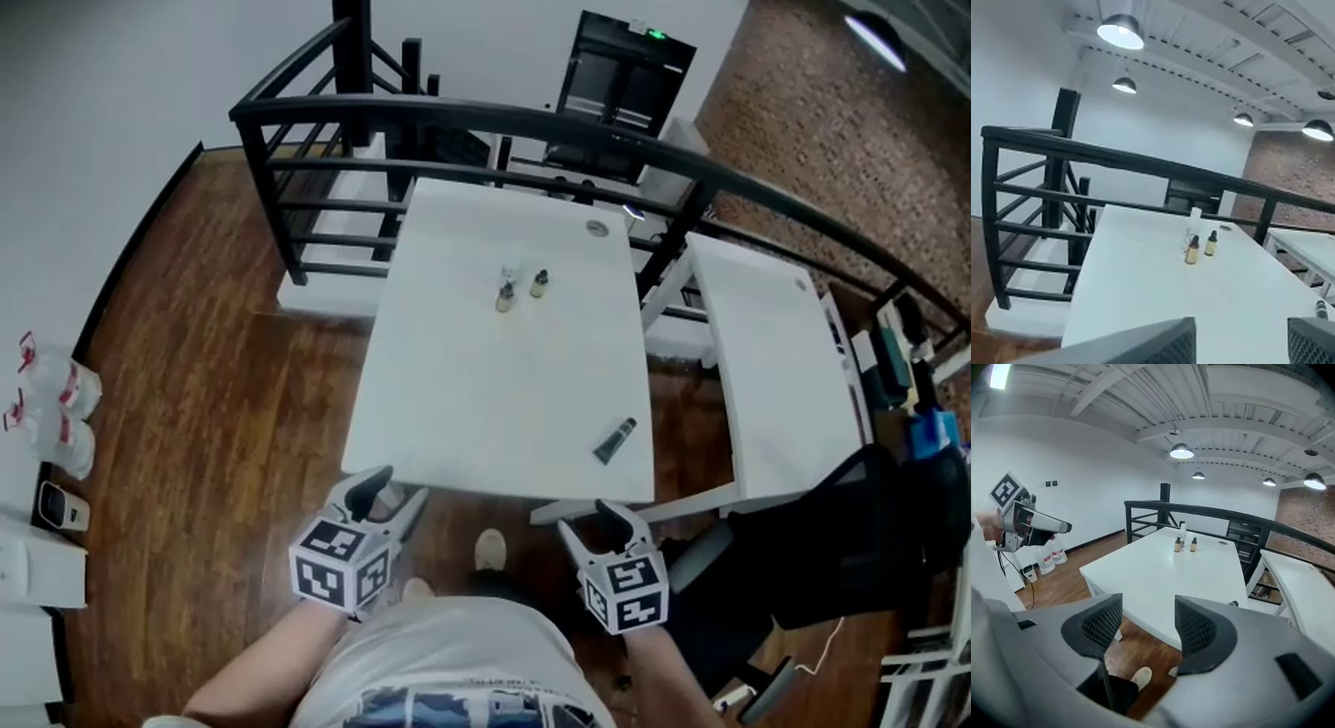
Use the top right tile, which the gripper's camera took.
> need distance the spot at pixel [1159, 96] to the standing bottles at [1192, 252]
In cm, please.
588.8 centimetres.
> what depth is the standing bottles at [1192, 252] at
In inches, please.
21.2 inches.
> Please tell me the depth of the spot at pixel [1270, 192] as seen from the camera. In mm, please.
1044 millimetres.
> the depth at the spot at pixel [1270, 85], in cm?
407.1 centimetres.
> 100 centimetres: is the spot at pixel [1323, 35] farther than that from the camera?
Yes.
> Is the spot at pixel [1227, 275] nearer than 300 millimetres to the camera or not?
No.
